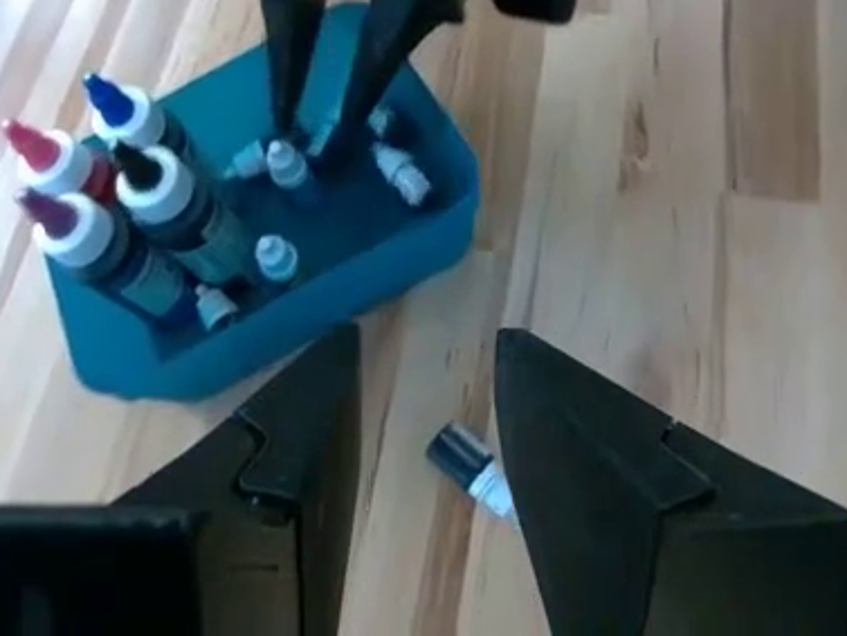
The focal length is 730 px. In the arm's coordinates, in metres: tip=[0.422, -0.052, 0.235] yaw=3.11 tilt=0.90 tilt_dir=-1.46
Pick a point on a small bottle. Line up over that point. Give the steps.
Small bottle: at (86, 241)
Going straight down, the gripper lands at: (496, 557)
Offset right in the image ~ -0.146 m
Offset up in the image ~ 0.106 m
Image right, in the arm's axes = (cos(yaw), sin(yaw)) = (cos(3.11), sin(3.11)) = (-1.000, 0.032)
Image up, in the arm's axes = (-sin(yaw), cos(yaw)) = (-0.032, -1.000)
Move = offset right * image right + offset up * image up = -0.146 * (-1.000, 0.032) + 0.106 * (-0.032, -1.000) = (0.143, -0.111) m
Target = tip + move = (0.422, -0.052) + (0.143, -0.111) = (0.565, -0.163) m
Distance to move = sqrt(0.143**2 + (-0.111)**2) = 0.181 m
Lined up already (within 0.02 m)? 0.181 >= 0.02, so no
